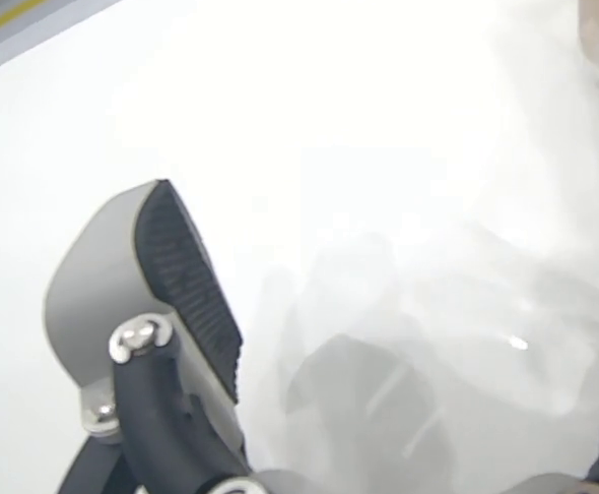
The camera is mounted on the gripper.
So how far away from us is the spot at (450, 195) in this picture? A rough figure will do. Tell me briefly.
Roughly 16 centimeters from the viewpoint.

Estimate how far the spot at (77, 136) lies from the spot at (348, 255) in the physical scene. A rough figure will do. Tell me briefly.
About 18 centimeters apart.

Which is nearer in depth, the spot at (348, 255) or the spot at (241, 176)? Tell me briefly.
The closer one is the spot at (348, 255).

